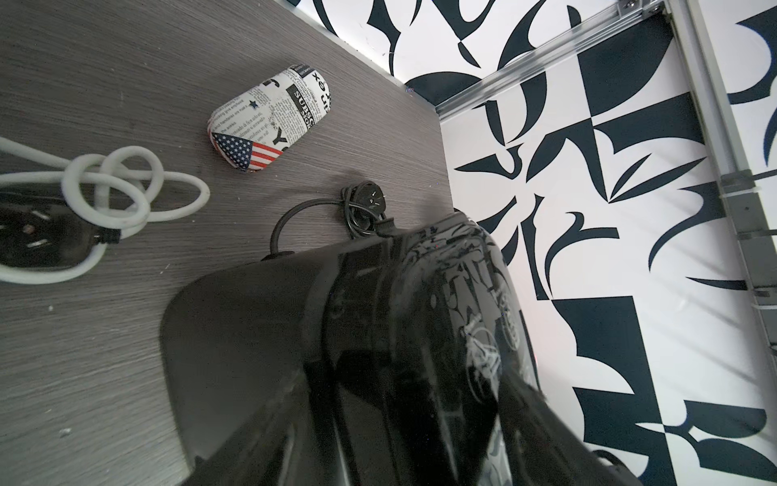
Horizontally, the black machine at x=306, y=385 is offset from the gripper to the left.
